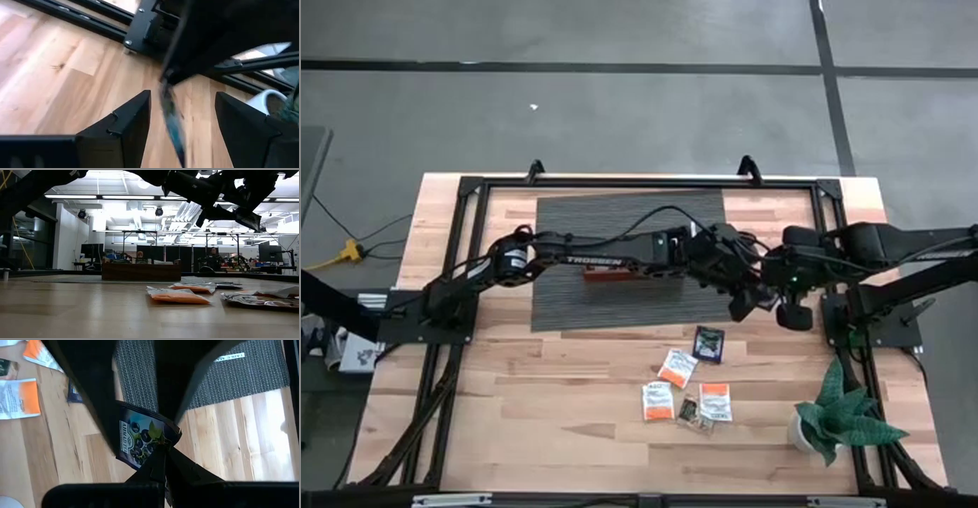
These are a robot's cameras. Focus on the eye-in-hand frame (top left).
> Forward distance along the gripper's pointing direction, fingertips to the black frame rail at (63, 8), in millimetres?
233 millimetres.
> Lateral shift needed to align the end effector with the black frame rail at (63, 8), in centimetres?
It's 19.8 centimetres to the left.
